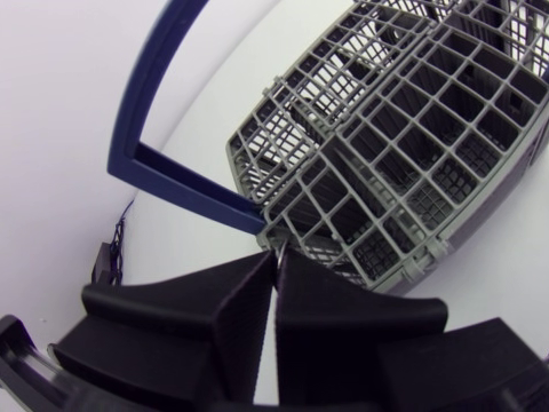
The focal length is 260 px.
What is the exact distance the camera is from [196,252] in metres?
0.41

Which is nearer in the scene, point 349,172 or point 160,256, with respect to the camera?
point 349,172

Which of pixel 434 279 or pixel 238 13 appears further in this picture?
pixel 238 13

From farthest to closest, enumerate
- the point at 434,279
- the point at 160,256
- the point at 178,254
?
the point at 160,256, the point at 178,254, the point at 434,279

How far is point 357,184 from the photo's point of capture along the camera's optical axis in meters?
0.12

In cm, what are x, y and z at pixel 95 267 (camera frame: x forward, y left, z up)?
(77.9, 66.6, -23.8)

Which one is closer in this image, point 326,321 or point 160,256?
point 326,321

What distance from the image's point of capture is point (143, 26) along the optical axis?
0.41 meters

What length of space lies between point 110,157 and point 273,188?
86mm

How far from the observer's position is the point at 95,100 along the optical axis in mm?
476

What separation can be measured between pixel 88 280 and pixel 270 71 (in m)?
1.15

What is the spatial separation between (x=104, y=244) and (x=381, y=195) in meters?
0.92

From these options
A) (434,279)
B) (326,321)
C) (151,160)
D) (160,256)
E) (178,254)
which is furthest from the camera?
(160,256)

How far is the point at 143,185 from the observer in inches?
3.67

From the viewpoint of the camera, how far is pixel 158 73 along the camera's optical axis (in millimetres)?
67

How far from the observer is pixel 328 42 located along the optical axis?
5.69 inches

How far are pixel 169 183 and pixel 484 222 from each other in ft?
0.69

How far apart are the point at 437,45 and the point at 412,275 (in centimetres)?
10.9

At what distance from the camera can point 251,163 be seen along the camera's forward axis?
16.6 cm

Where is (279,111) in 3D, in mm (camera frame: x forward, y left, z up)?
(162, -3, 62)

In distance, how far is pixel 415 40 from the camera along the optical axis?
9.9 cm

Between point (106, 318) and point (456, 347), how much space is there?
0.07 metres

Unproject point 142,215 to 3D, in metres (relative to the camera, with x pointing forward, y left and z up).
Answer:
(0.640, 0.358, -0.031)
